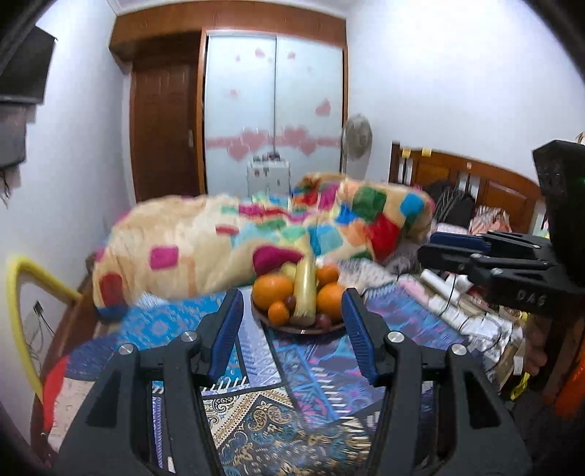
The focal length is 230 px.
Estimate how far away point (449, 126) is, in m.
1.108
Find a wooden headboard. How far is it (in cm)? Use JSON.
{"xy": [475, 179], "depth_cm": 102.0}
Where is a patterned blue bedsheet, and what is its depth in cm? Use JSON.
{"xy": [314, 374], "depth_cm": 24.4}
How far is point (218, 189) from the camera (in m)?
2.060
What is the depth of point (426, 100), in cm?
121.7
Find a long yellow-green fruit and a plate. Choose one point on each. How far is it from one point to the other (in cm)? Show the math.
Long yellow-green fruit: at (305, 289), depth: about 32.8 cm
Plate: at (293, 328), depth: about 30.7 cm
Gap across the image: about 5.7 cm
Depth gap = 32.8 - 30.7 = 2.1 cm
Straight-line distance = sqrt(gap across the image^2 + depth gap^2) = sqrt(5.7^2 + 2.1^2) = 6.1 cm
